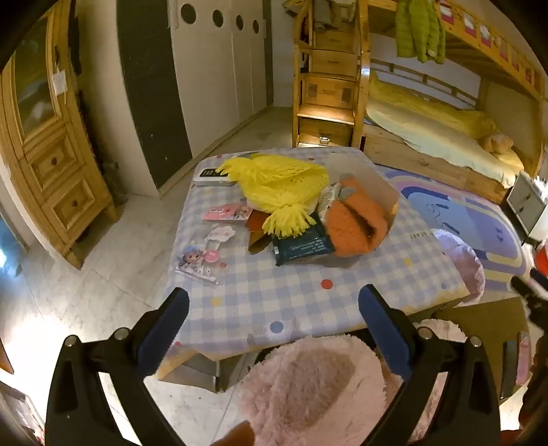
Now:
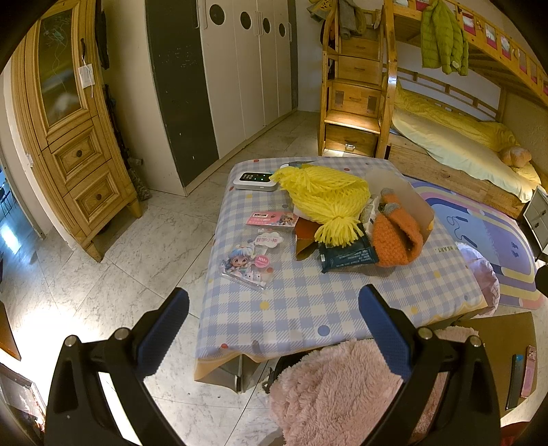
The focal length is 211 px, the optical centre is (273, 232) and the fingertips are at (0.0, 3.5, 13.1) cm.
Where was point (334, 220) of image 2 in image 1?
[281, 209]
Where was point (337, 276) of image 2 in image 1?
[292, 268]
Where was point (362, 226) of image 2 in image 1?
[316, 214]
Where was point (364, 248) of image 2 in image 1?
[318, 238]
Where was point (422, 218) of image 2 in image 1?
[386, 203]
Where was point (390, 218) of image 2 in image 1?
[347, 203]
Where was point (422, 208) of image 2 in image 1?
[385, 192]
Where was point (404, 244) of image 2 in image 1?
[364, 231]
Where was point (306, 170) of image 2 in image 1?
[255, 159]
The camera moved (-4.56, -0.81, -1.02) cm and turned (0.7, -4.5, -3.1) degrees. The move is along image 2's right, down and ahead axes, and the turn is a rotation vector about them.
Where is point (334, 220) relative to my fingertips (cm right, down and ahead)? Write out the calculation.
Same point in image 1: (281, 209)
Lens distortion: small
With the camera's turn undone = (281, 209) rotated by (-0.7, 4.5, 3.1) degrees = (299, 212)
Shift in x = 299 - 334 = -35 px
Pixels from centre = 299 - 273 = 26 px
Depth = (focal length × move right - pixels from centre × move ahead) / shift = (211 × (-4.56) - 26 × (-1.02)) / (-35) = (-962.16 - (-26.52)) / (-35) = -935.64 / (-35) = 26.7 cm
Right of the camera ≈ 7.9 cm
Down from the camera ≈ -1.6 cm
Offset = (right, down, depth) - fingertips = (7.9, -1.6, 26.7) - (0.0, 3.5, 13.1) = (7.9, -5.1, 13.6) cm
Is that point where the fingertips would close? no
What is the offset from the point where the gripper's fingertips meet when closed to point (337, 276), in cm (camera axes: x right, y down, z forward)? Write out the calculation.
Same point in image 1: (292, 268)
Lens distortion: too large to triangulate
Depth ≈ 28.6 cm
Right of the camera ≈ 9.1 cm
Down from the camera ≈ 6.2 cm
Offset = (right, down, depth) - fingertips = (9.1, 6.2, 28.6) - (0.0, 3.5, 13.1) = (9.1, 2.7, 15.5) cm
Is that point where the fingertips would close? no
